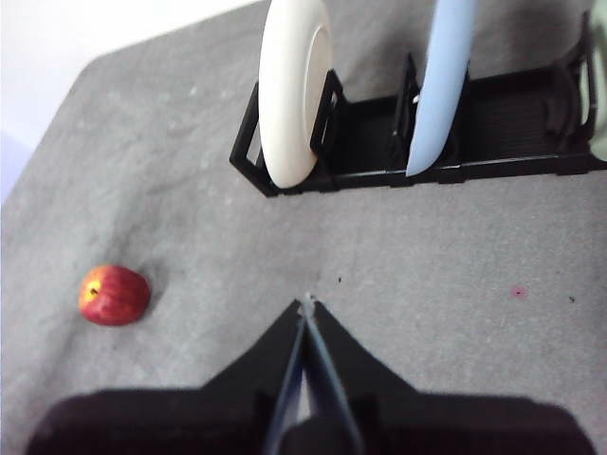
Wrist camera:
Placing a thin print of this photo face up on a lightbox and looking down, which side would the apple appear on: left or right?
Left
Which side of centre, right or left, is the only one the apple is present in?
Left
